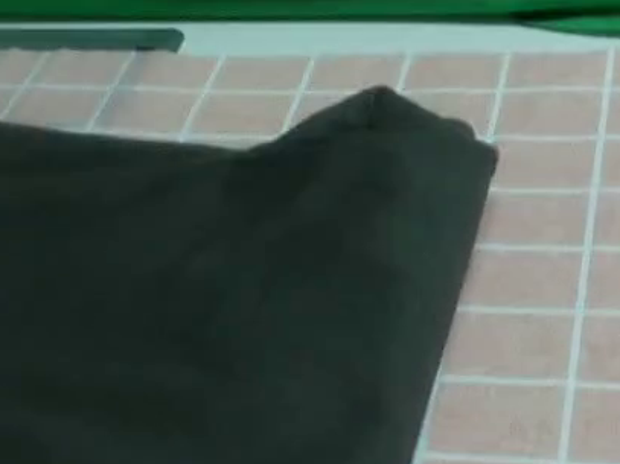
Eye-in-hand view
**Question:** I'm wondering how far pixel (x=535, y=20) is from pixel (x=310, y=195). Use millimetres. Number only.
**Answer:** 215

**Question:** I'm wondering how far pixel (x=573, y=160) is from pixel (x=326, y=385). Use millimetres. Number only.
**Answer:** 189

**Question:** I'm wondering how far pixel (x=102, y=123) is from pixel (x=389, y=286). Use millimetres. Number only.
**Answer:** 232

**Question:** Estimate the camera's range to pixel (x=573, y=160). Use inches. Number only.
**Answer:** 23.6

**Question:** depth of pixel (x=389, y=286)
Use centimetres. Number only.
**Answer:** 50.0

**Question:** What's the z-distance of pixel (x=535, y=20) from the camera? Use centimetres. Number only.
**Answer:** 70.3

